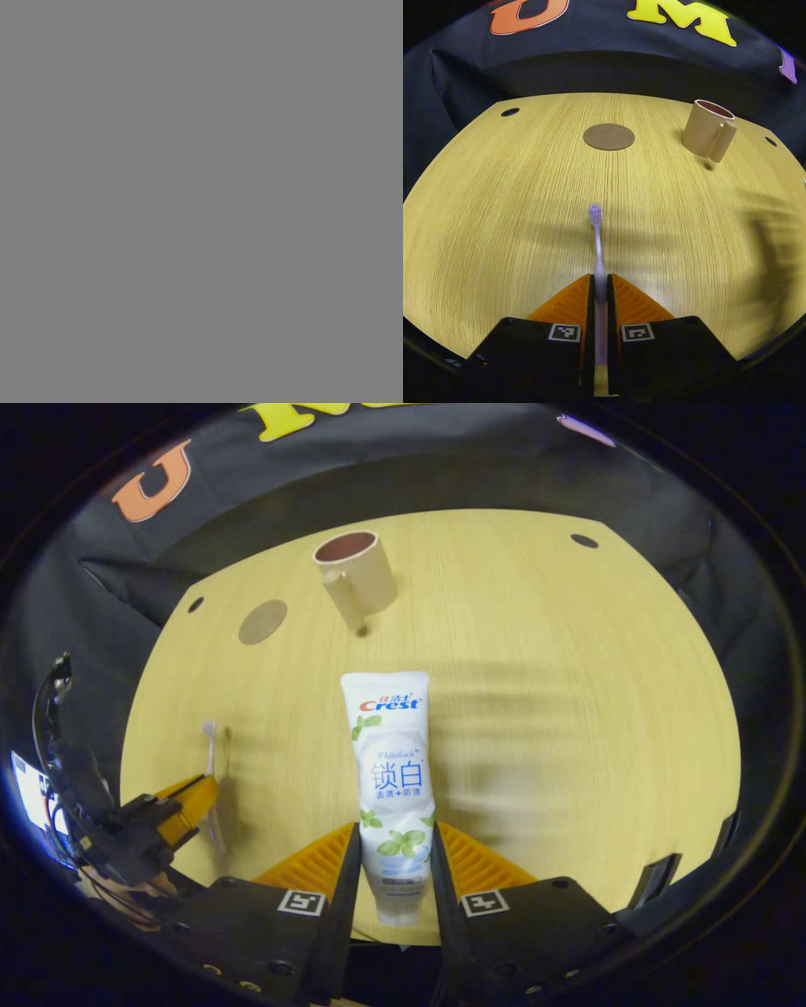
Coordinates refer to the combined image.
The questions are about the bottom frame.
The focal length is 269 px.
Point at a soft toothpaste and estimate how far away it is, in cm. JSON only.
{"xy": [391, 772], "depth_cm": 12.4}
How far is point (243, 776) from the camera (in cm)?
27.6
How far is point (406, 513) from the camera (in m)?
0.428
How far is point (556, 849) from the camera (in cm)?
17.7
